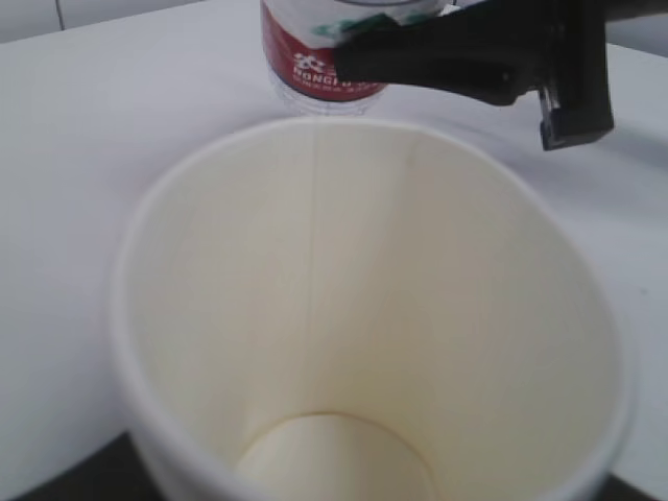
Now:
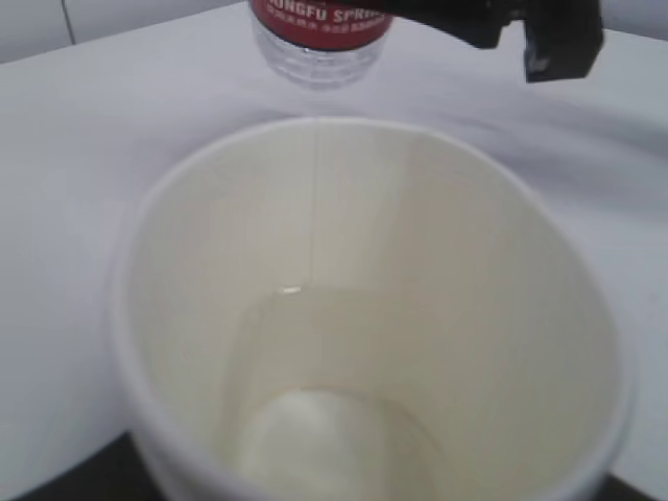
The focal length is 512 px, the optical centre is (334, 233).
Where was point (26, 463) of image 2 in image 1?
[48, 435]
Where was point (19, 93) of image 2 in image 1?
[10, 75]
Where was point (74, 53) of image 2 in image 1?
[64, 37]
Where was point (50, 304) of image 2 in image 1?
[60, 283]
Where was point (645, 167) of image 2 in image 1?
[624, 169]
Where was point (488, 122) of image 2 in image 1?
[477, 121]
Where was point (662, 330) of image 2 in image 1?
[644, 318]
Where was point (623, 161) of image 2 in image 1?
[604, 162]
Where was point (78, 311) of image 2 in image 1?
[89, 290]
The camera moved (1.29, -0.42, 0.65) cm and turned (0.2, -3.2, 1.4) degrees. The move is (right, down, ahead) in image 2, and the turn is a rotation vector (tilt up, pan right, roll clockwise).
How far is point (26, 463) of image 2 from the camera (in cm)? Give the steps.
Same point in image 1: (48, 435)
Lens distortion: small
Without the rotation = (48, 435) rotated by (-0.2, 3.2, -1.4) degrees = (89, 438)
Parallax in x = 89 - 26 = 63 px
Pixels from centre = 89 - 334 = -245 px
Depth = (focal length * move right - pixels from centre * move ahead) / parallax = (512 * 1.29 - (-245) * 0.65) / 63 = (660.48 - (-159.25)) / 63 = 819.73 / 63 = 13.0 cm
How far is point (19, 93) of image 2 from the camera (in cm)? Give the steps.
Same point in image 1: (10, 75)
Lens distortion: small
Without the rotation = (10, 75) rotated by (-0.2, 3.2, -1.4) degrees = (45, 89)
Parallax in x = 45 - 19 = 26 px
Pixels from centre = 45 - 334 = -289 px
Depth = (focal length * move right - pixels from centre * move ahead) / parallax = (512 * 1.29 - (-289) * 0.65) / 26 = (660.48 - (-187.85)) / 26 = 848.33 / 26 = 32.6 cm
